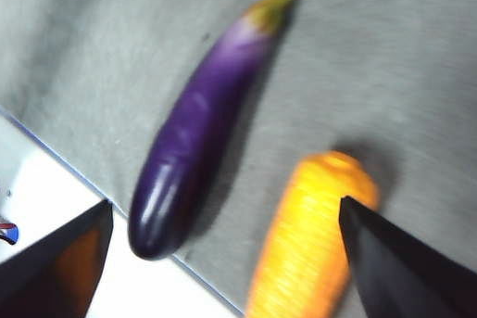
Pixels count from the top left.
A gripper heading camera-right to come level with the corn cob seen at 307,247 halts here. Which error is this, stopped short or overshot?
stopped short
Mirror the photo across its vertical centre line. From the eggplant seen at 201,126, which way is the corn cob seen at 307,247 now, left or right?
left
